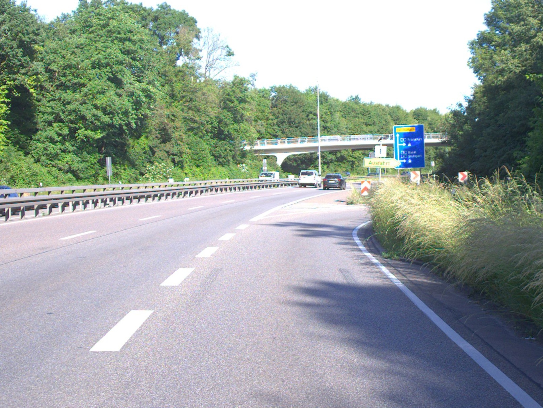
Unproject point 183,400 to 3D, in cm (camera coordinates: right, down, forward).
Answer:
(-61, 134, 805)

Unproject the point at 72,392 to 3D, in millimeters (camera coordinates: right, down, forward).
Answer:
(-1390, 1309, 8140)

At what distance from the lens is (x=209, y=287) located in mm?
15854

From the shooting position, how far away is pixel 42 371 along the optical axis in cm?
898

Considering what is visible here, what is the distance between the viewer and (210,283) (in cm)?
1642

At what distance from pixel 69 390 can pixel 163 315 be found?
14.3ft

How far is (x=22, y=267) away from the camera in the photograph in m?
18.7

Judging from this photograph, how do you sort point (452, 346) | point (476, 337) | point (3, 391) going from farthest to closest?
1. point (476, 337)
2. point (452, 346)
3. point (3, 391)

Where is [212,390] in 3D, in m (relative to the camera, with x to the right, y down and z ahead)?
(-0.41, 1.30, 8.19)

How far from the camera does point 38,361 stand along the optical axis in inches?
377

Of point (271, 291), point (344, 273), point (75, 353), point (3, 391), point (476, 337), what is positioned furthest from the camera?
point (344, 273)

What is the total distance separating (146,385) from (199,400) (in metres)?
0.73

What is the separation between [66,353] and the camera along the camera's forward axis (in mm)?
9829

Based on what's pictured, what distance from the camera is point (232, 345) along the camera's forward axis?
10.5 meters

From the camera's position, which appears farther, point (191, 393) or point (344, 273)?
point (344, 273)

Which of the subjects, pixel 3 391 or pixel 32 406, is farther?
pixel 3 391

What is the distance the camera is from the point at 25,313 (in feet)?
41.3

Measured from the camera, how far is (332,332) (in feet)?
37.6

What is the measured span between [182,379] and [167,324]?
10.4 feet

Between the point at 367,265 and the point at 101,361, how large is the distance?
10.6 meters

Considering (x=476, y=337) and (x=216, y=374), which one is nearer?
(x=216, y=374)

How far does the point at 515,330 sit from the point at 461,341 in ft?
4.26

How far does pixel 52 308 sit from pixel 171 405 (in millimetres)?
5684
